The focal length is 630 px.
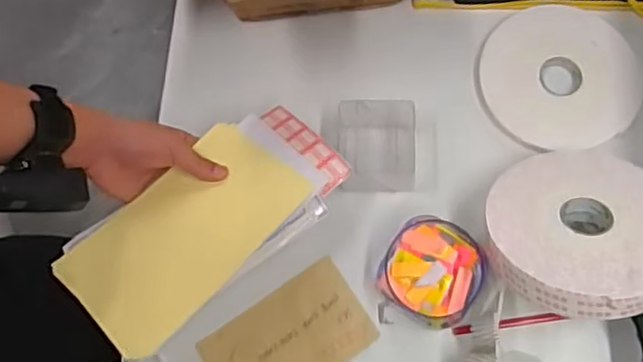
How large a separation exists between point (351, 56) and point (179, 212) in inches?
11.33

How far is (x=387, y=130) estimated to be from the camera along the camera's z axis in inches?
27.79

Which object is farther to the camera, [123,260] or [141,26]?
[141,26]

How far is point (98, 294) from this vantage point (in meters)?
0.58

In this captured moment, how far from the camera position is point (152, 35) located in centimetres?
155.7

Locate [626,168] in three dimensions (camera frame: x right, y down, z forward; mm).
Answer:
(306, -12, 604)

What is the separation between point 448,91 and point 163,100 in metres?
0.34

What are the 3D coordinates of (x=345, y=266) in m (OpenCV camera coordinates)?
(0.027, 0.092, 0.677)

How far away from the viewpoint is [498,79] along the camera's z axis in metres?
0.70

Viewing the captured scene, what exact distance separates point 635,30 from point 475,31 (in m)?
0.18

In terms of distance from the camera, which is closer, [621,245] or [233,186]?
[621,245]

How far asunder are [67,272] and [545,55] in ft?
1.78

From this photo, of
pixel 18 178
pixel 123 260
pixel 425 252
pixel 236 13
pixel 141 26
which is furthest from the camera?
pixel 141 26

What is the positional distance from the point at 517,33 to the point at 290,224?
0.35 metres

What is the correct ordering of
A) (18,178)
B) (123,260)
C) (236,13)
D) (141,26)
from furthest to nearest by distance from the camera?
(141,26), (236,13), (123,260), (18,178)

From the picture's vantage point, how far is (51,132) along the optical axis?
0.51 meters

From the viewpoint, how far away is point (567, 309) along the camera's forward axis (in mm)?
526

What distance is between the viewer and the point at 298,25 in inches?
29.72

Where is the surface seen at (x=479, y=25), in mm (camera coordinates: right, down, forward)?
(186, -185, 721)

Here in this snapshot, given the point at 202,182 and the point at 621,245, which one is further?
the point at 202,182

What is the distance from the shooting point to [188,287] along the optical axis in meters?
0.57

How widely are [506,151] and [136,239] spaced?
15.46 inches

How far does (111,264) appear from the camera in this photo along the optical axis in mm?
584
